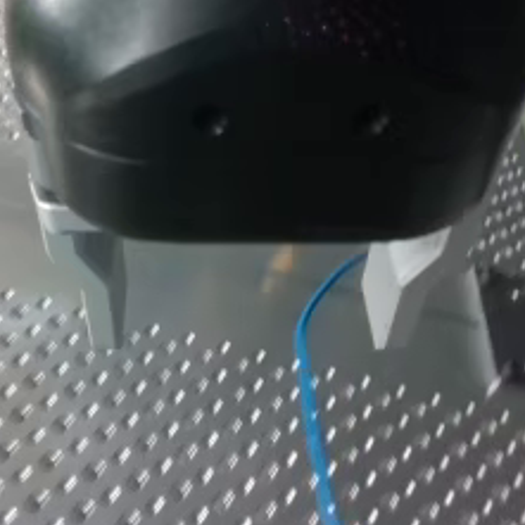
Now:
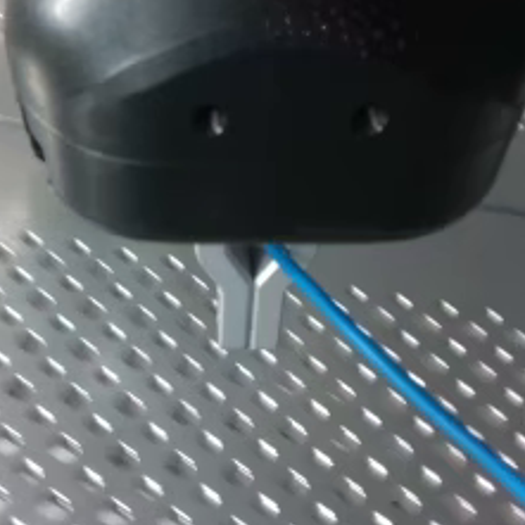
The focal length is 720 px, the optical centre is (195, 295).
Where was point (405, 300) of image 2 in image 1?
[234, 347]
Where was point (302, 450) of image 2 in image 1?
[124, 450]
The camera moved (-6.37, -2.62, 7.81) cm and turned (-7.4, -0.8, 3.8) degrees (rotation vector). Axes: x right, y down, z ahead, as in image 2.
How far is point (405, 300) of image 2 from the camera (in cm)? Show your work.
Match in image 1: (234, 347)
Lens distortion: small
Without the rotation = (234, 347) rotated by (7.4, 0.8, -3.8) degrees = (244, 251)
Disparity in x = 244 - 405 = -161 px
Pixels from centre = 244 - 195 = 49 px
Depth = (focal length * move right - pixels from centre * move ahead) / disparity = (720 * (-6.37) - 49 * 7.81) / (-161) = (-4586.4 - 382.69) / (-161) = -4969.09 / (-161) = 30.9 cm
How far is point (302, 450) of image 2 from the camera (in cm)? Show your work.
Match in image 1: (124, 450)
Lens distortion: small
Without the rotation = (124, 450) rotated by (7.4, 0.8, -3.8) degrees = (143, 359)
Disparity in x = 143 - 302 = -159 px
Pixels from centre = 143 - 195 = -52 px
Depth = (focal length * move right - pixels from centre * move ahead) / disparity = (720 * (-6.37) - (-52) * 7.81) / (-159) = (-4586.4 - (-406.12)) / (-159) = -4180.28 / (-159) = 26.3 cm
